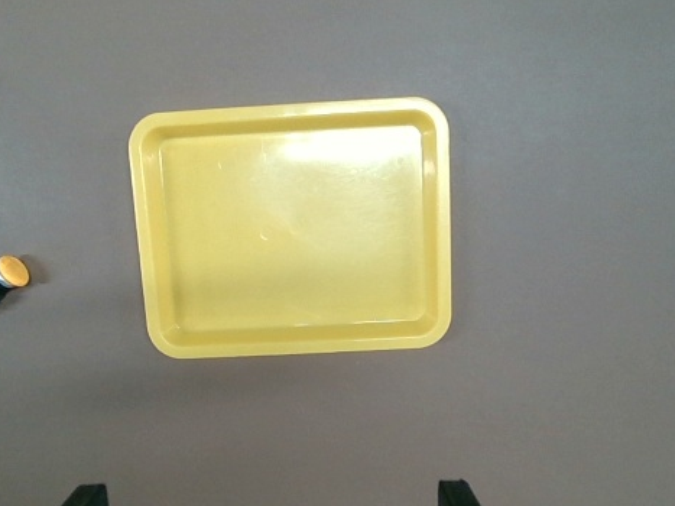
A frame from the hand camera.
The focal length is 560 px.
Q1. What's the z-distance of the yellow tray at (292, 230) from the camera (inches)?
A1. 24 inches

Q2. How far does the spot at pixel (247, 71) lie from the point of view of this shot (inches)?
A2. 24 inches

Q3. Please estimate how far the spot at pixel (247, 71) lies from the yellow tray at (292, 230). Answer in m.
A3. 0.17 meters

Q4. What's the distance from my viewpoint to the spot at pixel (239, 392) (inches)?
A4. 25 inches

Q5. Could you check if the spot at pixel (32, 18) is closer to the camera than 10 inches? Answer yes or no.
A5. no

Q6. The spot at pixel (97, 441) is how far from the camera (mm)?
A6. 640 millimeters

